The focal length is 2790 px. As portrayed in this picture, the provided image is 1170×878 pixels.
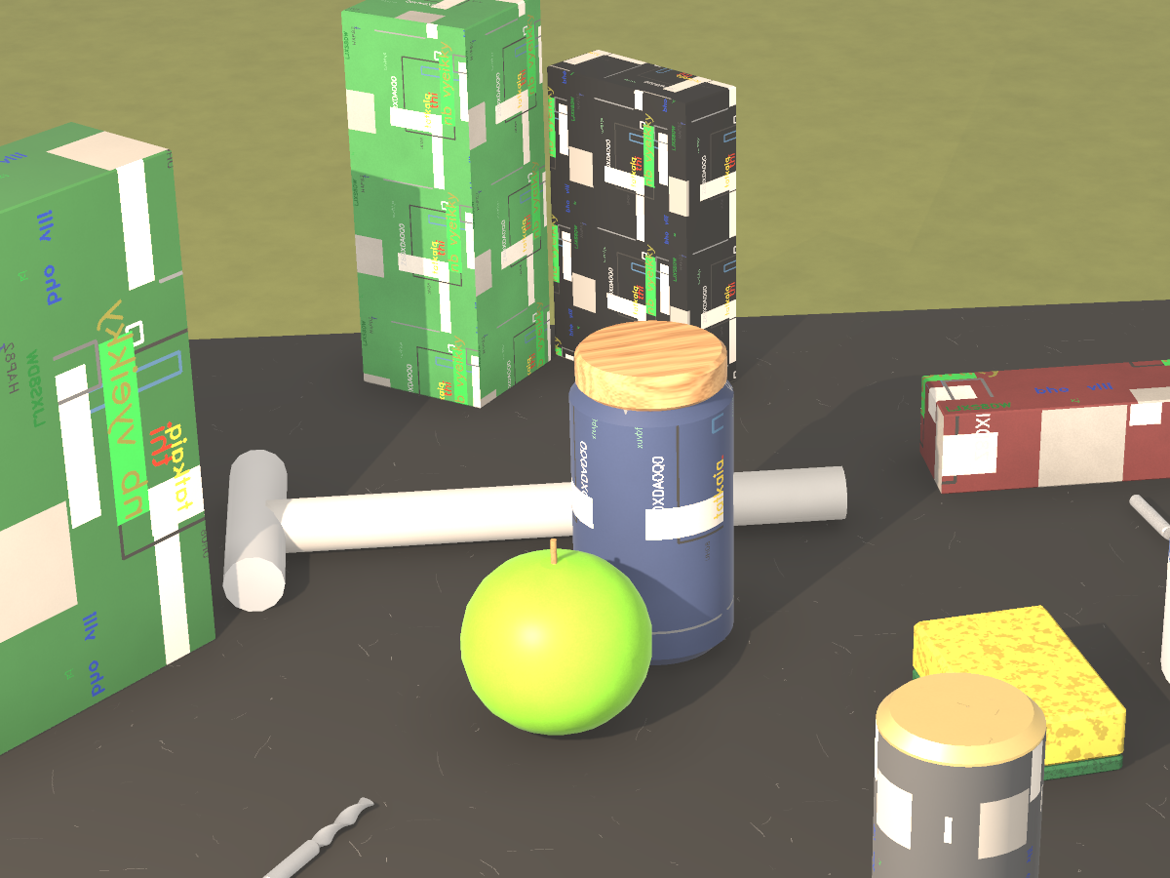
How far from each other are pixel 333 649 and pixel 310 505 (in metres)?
0.093

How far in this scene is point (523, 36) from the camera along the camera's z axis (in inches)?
54.00

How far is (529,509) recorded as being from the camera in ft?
4.137

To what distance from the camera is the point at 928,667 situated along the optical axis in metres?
1.128

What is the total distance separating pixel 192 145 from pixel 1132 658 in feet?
8.983

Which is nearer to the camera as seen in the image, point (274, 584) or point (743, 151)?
point (274, 584)

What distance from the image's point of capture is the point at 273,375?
1453 mm

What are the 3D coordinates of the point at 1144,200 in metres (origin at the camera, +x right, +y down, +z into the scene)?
(0.698, -0.297, 3.480)

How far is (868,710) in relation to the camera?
1.132 meters

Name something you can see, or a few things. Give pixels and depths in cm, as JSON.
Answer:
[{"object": "box", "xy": [642, 198], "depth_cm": 138.3}, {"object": "hammer", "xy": [448, 517], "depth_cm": 125.8}]

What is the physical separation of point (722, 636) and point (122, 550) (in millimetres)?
252

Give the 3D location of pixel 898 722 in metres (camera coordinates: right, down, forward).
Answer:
(0.097, 0.088, 0.865)

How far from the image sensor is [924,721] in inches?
34.08

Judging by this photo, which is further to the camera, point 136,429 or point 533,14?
point 533,14

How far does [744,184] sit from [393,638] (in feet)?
7.941

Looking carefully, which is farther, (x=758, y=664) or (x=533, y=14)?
(x=533, y=14)

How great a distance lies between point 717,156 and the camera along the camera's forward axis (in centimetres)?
136.9

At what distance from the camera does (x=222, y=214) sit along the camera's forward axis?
3.511 metres
